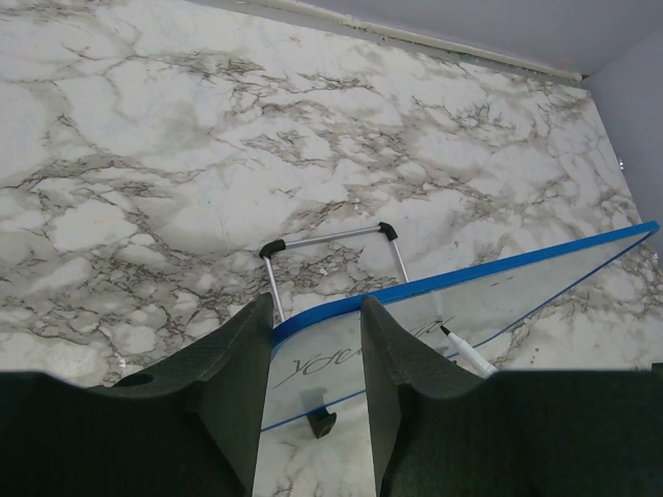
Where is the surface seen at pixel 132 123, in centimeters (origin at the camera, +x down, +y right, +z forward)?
(-11.5, -18.0, 35.8)

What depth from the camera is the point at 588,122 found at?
735 millimetres

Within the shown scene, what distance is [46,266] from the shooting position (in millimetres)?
297

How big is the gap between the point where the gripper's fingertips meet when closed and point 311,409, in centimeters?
20.7

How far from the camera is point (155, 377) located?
0.251 feet

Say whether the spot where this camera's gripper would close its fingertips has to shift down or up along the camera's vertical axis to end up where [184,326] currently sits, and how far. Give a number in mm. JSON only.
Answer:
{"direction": "down", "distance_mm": 40}

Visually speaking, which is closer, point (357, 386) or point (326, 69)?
point (357, 386)

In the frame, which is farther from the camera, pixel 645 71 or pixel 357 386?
pixel 645 71

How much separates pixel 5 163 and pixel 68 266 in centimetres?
9.3

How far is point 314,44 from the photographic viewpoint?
1.596ft

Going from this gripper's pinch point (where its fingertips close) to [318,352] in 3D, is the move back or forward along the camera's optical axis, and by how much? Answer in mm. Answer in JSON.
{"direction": "forward", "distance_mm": 34}

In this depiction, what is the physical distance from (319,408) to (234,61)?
0.357 meters

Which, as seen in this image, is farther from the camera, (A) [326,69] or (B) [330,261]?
(A) [326,69]

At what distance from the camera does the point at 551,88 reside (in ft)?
2.335

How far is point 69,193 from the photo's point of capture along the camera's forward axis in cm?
31.9

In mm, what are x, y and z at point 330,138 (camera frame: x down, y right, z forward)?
(-129, -4, 454)

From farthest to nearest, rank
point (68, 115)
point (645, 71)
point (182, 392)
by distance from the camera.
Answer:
point (645, 71)
point (68, 115)
point (182, 392)

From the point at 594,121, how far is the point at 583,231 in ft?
0.862

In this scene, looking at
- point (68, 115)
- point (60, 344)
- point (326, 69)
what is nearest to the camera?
point (60, 344)

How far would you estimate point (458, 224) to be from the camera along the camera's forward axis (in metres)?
0.503

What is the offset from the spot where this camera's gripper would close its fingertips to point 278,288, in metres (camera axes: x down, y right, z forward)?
(0.013, -0.045, 0.224)

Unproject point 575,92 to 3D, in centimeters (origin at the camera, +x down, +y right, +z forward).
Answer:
(-30.0, 44.8, 74.8)

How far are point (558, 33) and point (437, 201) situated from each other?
42.3 cm

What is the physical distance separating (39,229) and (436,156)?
0.429 metres

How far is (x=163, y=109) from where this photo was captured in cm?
37.5

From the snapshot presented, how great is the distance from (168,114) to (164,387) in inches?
14.36

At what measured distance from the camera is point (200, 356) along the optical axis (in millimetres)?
90
